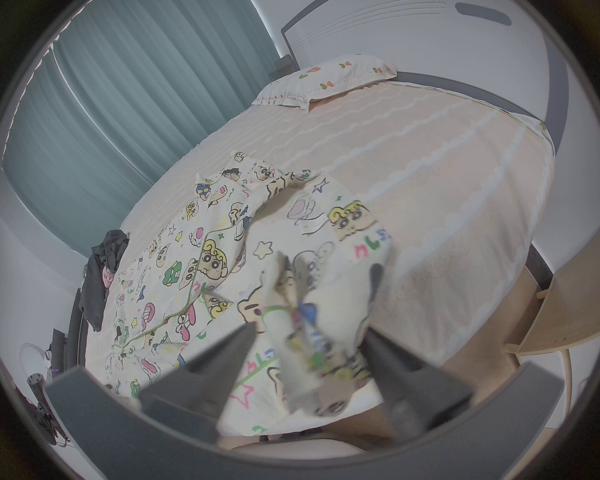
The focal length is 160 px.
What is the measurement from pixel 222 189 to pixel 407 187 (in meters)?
0.275

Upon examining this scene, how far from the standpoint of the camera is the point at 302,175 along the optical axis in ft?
0.630

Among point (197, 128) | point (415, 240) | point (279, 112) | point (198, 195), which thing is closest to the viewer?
point (415, 240)

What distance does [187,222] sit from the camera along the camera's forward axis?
290 mm

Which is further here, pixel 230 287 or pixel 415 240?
pixel 230 287

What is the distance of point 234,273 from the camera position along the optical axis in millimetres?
177

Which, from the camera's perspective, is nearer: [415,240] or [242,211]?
[415,240]

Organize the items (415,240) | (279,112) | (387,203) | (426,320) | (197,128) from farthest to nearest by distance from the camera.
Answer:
(197,128) > (279,112) > (387,203) > (415,240) > (426,320)

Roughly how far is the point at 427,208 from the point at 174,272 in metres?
0.355

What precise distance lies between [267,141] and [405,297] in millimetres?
408

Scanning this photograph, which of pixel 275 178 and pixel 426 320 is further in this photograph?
pixel 275 178

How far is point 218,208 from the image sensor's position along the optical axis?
0.244m

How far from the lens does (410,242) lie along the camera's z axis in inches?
4.73

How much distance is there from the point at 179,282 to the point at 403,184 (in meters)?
0.318

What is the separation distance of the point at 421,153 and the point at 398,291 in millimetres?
182

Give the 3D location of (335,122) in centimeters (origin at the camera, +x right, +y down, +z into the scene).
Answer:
(7.5, -24.8, 28.7)

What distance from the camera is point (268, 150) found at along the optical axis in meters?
0.317

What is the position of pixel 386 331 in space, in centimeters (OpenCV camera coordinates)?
(6.2, 6.5, 9.8)

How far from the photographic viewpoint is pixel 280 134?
1.139 feet

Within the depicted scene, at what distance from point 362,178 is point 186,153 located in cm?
171.8

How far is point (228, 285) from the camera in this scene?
0.558 ft

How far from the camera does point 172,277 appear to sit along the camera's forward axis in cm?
22.0

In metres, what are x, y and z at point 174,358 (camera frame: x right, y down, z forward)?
(-0.143, 0.134, 0.129)
